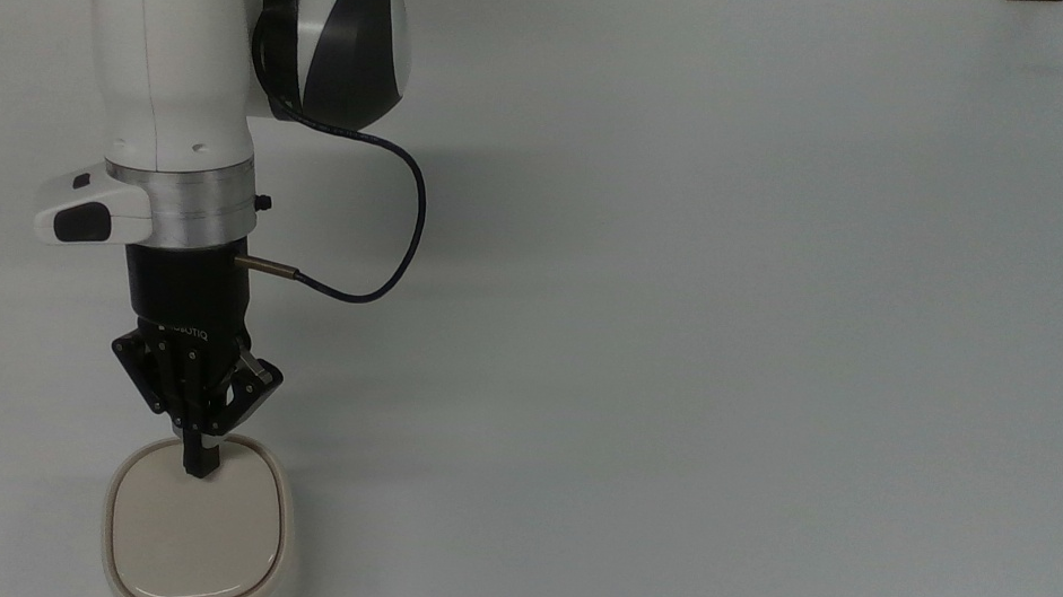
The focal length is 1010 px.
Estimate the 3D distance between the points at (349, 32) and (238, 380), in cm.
22.9
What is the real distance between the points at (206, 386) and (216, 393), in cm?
1.5
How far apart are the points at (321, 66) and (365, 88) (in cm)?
3.0
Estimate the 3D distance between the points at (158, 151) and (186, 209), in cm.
3.6
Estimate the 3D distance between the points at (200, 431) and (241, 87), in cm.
23.3
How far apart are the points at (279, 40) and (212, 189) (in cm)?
10.7
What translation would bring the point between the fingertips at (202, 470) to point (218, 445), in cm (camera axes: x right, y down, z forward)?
1.4, -1.9, -1.4
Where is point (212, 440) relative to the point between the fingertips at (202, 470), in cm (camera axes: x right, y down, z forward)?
1.2, -2.3, -2.2
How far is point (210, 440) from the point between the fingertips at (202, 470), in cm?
3.5
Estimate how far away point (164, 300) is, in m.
0.61
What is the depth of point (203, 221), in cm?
58.5
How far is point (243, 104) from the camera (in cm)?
58.4
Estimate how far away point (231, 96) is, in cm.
56.8
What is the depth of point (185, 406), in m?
0.68
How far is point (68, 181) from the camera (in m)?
0.60
